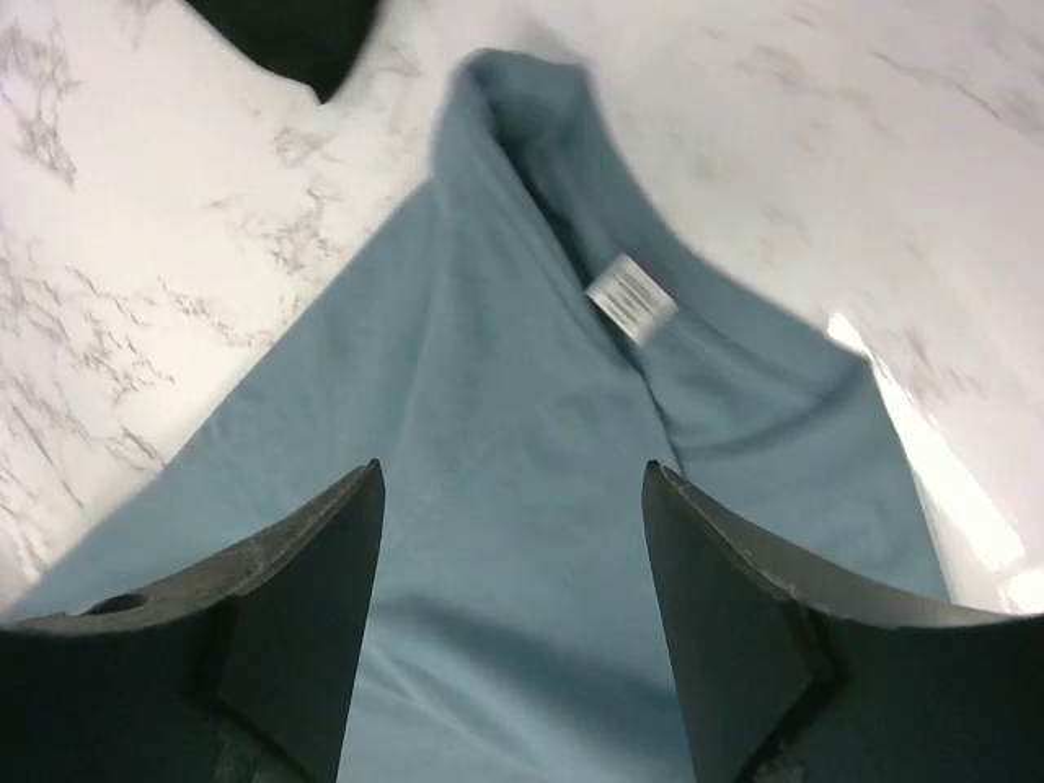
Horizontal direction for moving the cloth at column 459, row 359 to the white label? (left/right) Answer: right
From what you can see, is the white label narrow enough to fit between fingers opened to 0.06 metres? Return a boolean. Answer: True
